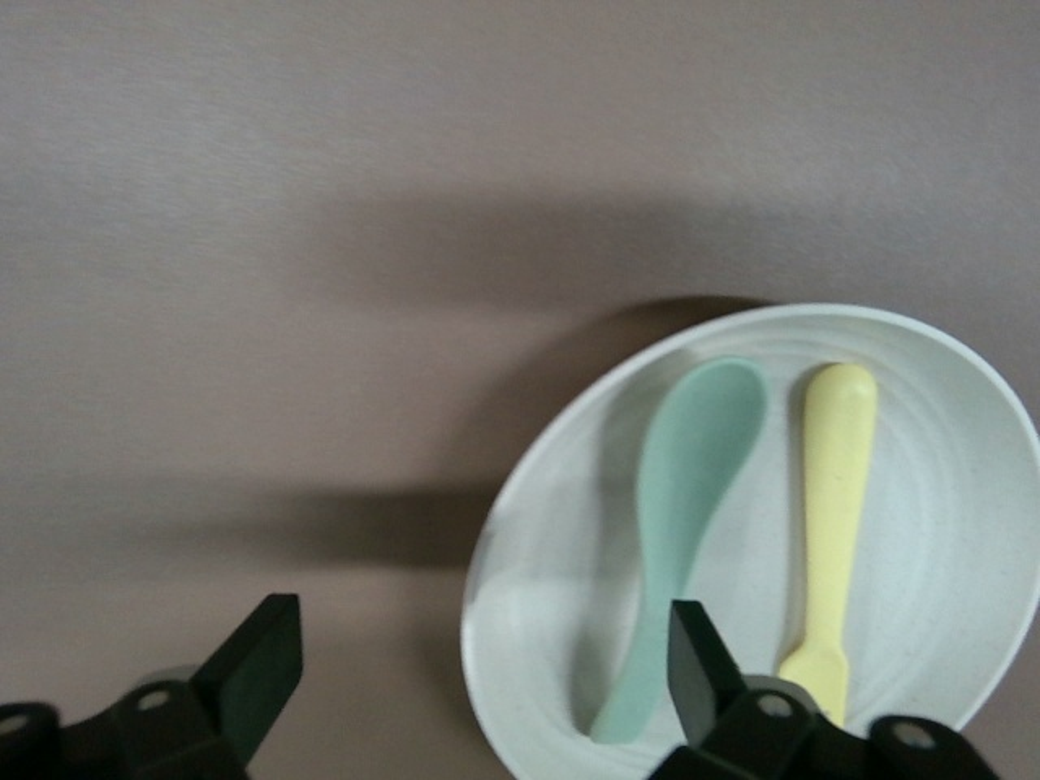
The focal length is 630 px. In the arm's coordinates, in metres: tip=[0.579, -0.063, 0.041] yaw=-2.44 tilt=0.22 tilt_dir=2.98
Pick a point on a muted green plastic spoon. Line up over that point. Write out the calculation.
Muted green plastic spoon: pixel (706, 426)
Spot straight below the gripper: (478, 588)
Gap right in the picture: about 0.070 m
Gap up in the picture: about 0.044 m
Picture right, in the arm's axes = (cos(yaw), sin(yaw)) = (cos(-2.44), sin(-2.44)) = (-0.764, -0.645)
Picture up, in the arm's axes = (-sin(yaw), cos(yaw)) = (0.645, -0.764)
Move = gap right * picture right + gap up * picture up = 0.070 * (-0.764, -0.645) + 0.044 * (0.645, -0.764) = (-0.025, -0.079) m
Goal = tip + move = (0.579, -0.063) + (-0.025, -0.079) = (0.554, -0.142) m
Length of the move = sqrt((-0.025)^2 + (-0.079)^2) = 0.083 m
Lined up before moving (within 0.02 m)? 0.083 >= 0.02, so no
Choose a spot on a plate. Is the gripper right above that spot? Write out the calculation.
Plate: pixel (944, 593)
Spot straight below the gripper: (478, 588)
Gap right in the picture: about 0.175 m
Gap up in the picture: about -0.033 m
Picture right, in the arm's axes = (cos(yaw), sin(yaw)) = (cos(-2.44), sin(-2.44)) = (-0.764, -0.645)
Picture up, in the arm's axes = (-sin(yaw), cos(yaw)) = (0.645, -0.764)
Move = gap right * picture right + gap up * picture up = 0.175 * (-0.764, -0.645) + (-0.033) * (0.645, -0.764) = (-0.155, -0.088) m
Goal = tip + move = (0.579, -0.063) + (-0.155, -0.088) = (0.424, -0.151) m
Length of the move = sqrt((-0.155)^2 + (-0.088)^2) = 0.178 m
Lined up (within 0.02 m)? 0.178 >= 0.02, so no
